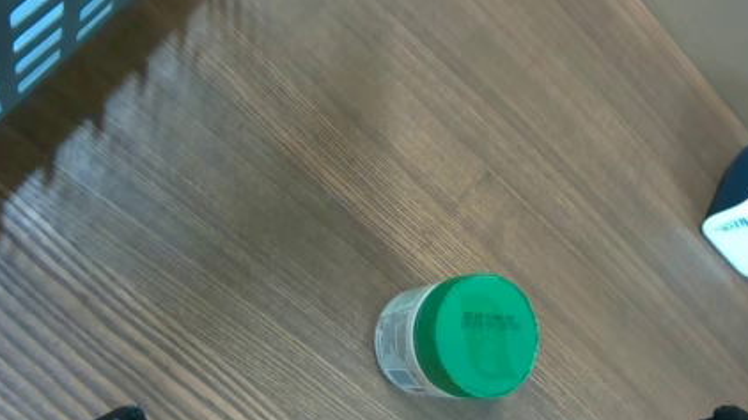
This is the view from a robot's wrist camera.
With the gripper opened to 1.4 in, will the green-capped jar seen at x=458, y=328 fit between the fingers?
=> no
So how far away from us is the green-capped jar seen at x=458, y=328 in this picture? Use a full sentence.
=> The distance from the camera to the green-capped jar seen at x=458, y=328 is 295 mm.
